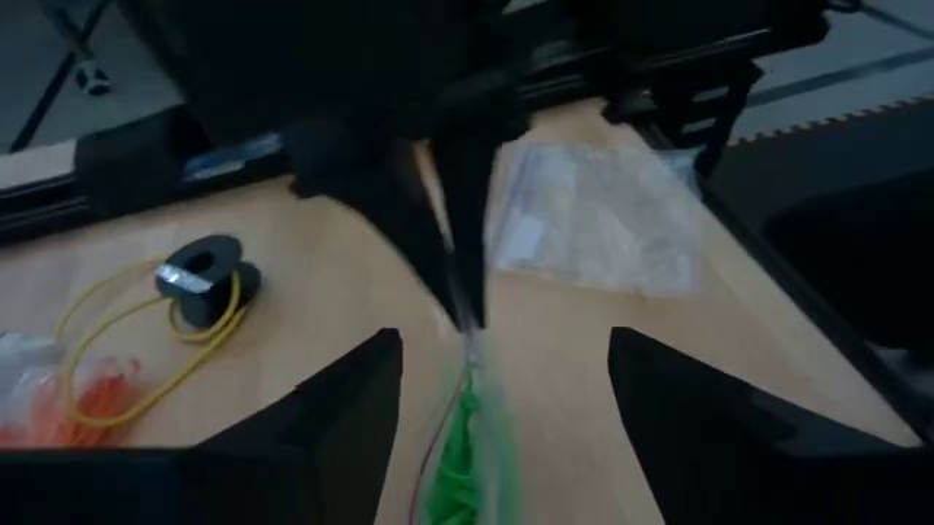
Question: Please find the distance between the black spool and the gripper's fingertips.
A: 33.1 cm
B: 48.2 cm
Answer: A

